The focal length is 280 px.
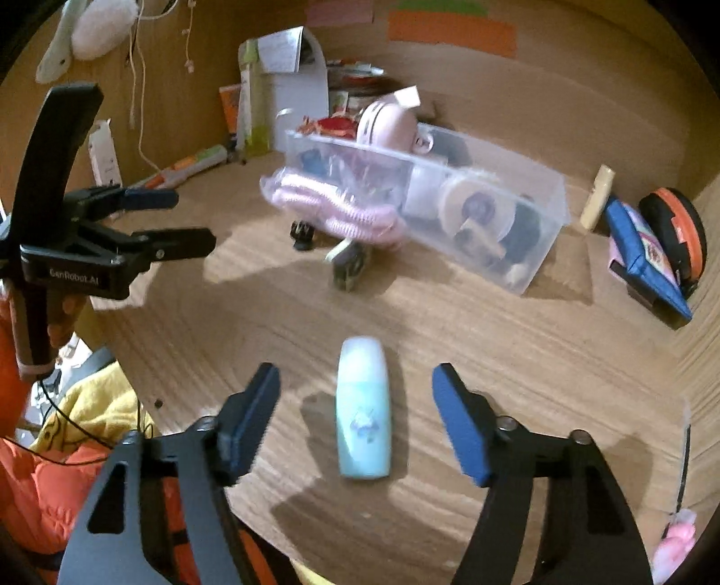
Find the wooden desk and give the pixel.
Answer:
(495, 368)

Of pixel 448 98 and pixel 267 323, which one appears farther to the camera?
pixel 448 98

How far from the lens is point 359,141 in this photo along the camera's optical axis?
0.20 meters

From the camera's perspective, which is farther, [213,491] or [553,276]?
[553,276]

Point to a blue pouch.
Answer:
[647, 251]

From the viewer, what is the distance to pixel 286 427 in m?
0.12

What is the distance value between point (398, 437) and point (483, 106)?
44.8 centimetres

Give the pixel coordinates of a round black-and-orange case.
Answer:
(675, 225)

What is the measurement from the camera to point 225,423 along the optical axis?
70 millimetres

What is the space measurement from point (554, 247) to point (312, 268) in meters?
0.26

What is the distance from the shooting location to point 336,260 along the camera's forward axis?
0.17m

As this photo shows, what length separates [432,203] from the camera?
19.9cm

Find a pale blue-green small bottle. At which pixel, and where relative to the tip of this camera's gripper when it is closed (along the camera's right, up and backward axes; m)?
(364, 413), offset (0.003, -0.014, 0.015)

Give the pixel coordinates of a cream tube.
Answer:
[596, 198]

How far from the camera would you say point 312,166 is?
24.4cm

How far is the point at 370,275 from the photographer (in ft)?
0.66

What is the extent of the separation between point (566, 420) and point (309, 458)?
0.478 ft

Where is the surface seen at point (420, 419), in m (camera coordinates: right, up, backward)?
(0.032, -0.060, -0.126)

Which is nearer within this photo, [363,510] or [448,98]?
[363,510]

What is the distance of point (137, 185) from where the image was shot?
31.9 centimetres

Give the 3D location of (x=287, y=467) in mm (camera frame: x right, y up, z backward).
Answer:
(-31, -76, -106)

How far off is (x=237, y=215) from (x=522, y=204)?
0.26m
